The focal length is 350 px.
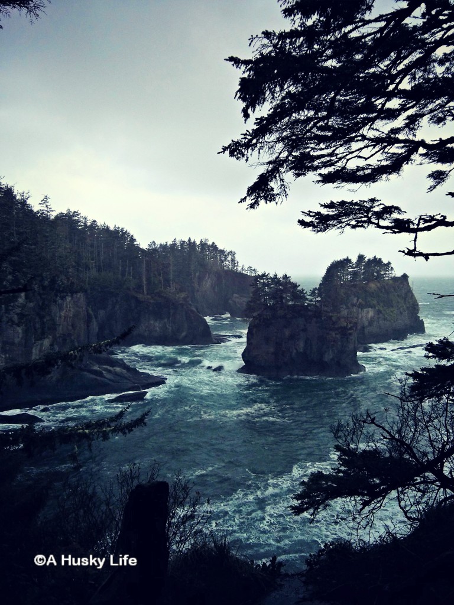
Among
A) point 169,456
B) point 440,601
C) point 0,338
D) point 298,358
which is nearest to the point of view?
point 440,601

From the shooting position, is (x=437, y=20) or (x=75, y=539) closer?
(x=437, y=20)

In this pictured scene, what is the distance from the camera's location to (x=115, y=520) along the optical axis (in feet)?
52.7

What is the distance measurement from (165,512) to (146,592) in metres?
1.91

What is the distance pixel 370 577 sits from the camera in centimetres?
827

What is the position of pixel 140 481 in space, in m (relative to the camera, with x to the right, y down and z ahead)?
(-5.81, 12.09, 23.34)

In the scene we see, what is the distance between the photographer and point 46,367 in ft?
26.1

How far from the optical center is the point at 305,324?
2117 inches

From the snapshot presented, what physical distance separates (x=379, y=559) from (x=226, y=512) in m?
14.6

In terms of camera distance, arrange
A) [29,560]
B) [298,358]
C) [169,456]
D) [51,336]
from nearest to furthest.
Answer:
[29,560] < [169,456] < [51,336] < [298,358]

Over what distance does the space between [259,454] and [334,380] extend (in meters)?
24.3

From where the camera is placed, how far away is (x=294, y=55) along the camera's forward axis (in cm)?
534

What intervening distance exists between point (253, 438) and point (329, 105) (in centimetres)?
3036

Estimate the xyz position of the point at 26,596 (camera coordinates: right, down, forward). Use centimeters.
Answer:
(-496, 729, 855)

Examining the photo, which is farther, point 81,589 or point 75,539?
point 75,539

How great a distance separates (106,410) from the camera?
37.2 m

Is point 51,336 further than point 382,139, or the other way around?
point 51,336

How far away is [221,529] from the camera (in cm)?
1942

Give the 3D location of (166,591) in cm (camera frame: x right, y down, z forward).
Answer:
(-182, 870, 1038)

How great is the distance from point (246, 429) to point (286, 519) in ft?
41.7

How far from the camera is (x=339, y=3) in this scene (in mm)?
5426

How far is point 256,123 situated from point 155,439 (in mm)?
29678

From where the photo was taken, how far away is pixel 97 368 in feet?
148
